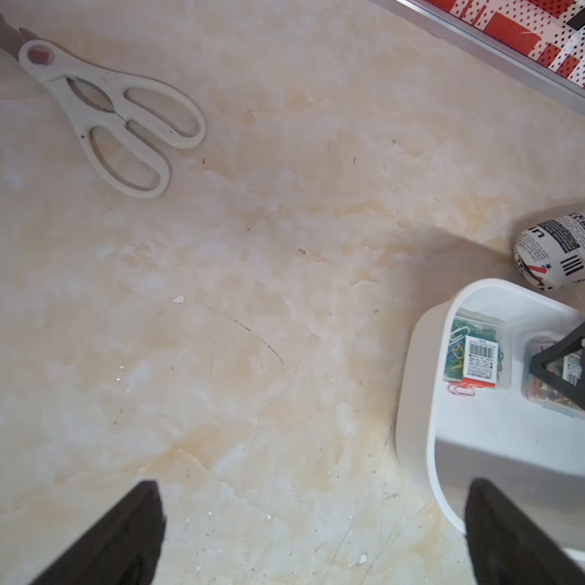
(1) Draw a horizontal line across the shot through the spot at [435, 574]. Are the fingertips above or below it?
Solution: above
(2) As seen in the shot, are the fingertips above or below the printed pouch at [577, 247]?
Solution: below
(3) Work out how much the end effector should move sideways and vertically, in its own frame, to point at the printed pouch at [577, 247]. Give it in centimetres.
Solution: right by 24.8; down by 3.5
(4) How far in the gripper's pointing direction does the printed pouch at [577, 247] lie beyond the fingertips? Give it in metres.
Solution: 0.263
